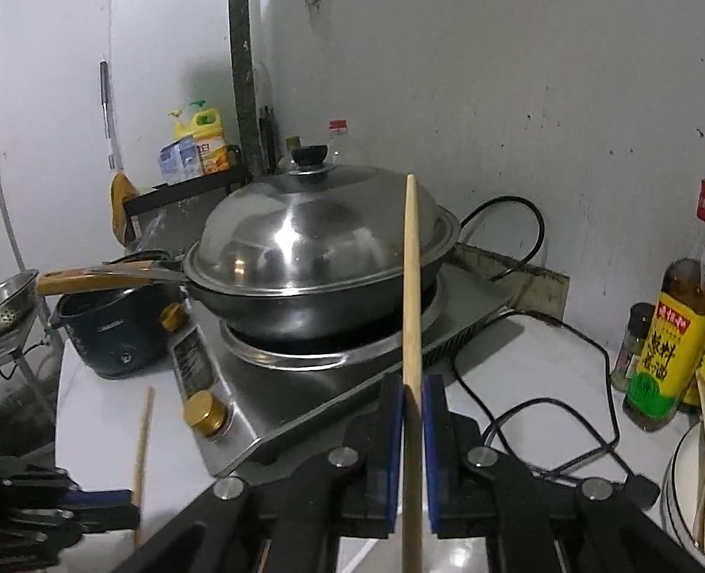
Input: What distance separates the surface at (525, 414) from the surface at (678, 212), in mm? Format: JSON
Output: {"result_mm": 293}
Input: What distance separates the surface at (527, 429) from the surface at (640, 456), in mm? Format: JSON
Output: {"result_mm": 131}
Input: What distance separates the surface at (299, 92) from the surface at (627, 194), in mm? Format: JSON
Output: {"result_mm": 809}
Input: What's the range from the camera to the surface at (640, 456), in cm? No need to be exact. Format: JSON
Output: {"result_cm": 26}
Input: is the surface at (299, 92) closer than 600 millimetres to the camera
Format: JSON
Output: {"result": false}
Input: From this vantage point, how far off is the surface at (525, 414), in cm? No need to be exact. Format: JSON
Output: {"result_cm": 35}
